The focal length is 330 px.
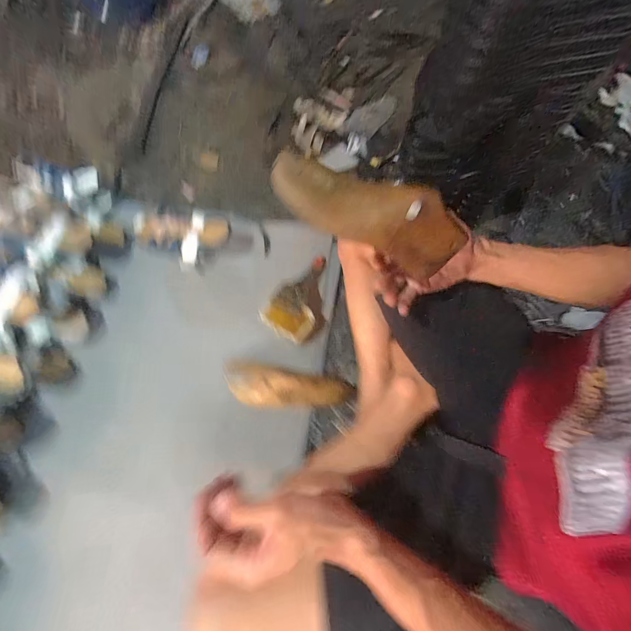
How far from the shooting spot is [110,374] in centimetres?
67.9

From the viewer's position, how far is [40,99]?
88.3cm

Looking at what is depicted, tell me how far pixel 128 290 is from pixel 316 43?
887 millimetres

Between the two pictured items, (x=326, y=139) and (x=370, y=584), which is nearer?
(x=370, y=584)

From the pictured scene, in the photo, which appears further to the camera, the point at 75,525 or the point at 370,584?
the point at 75,525

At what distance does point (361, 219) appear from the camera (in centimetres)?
30.4

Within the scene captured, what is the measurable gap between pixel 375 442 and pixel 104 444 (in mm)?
520

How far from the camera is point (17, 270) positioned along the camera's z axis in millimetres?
602

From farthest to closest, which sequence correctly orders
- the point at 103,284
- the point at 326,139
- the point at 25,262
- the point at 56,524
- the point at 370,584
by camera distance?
the point at 326,139, the point at 103,284, the point at 25,262, the point at 56,524, the point at 370,584

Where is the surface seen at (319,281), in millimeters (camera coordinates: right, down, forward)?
(8, -70, 673)

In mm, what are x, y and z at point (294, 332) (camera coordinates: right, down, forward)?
(-40, 33, 627)

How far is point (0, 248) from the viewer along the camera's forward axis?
639mm

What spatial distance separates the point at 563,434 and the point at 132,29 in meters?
1.35

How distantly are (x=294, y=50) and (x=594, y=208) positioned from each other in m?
0.86

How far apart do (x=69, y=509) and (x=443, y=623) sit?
0.61 metres

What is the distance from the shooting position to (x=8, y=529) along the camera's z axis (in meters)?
0.51

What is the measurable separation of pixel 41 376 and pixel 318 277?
55.1cm

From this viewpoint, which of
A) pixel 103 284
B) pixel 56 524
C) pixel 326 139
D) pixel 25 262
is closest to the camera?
pixel 56 524

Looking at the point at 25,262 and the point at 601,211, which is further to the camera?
the point at 601,211

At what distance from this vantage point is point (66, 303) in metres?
0.65

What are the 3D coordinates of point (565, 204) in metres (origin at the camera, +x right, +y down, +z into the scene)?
(0.580, -0.258, 0.755)

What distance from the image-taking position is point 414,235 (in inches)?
13.18

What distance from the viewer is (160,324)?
77.4 cm
